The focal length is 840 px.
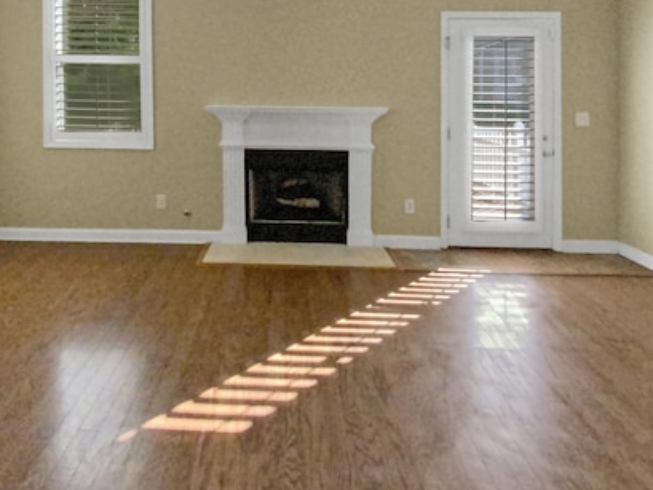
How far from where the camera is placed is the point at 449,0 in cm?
702

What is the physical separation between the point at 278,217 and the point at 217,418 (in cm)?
423

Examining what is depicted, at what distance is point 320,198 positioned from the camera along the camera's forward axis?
732 centimetres

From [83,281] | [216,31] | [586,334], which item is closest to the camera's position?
[586,334]

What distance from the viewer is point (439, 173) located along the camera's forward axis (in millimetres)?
7175

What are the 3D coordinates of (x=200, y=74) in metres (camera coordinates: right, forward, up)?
(-1.07, 7.05, 1.45)

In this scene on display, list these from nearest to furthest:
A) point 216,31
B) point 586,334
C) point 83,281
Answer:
1. point 586,334
2. point 83,281
3. point 216,31

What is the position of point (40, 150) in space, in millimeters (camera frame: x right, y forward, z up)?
(-2462, 7090, 812)

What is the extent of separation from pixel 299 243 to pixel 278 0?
6.72 feet

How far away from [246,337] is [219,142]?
309 cm

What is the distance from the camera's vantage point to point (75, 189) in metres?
7.14

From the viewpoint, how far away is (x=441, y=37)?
278 inches

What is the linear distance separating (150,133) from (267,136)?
1.00m

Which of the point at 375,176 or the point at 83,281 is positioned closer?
the point at 83,281

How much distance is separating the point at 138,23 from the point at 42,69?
913mm

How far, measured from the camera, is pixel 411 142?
7157 millimetres

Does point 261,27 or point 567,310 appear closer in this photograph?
point 567,310

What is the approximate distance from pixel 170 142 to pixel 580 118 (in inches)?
136

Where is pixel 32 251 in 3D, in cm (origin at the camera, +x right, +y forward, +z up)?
(-239, 668, -5)

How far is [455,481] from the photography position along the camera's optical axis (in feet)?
8.79

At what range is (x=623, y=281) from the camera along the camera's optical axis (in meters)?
6.03

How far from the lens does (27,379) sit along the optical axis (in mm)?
3581
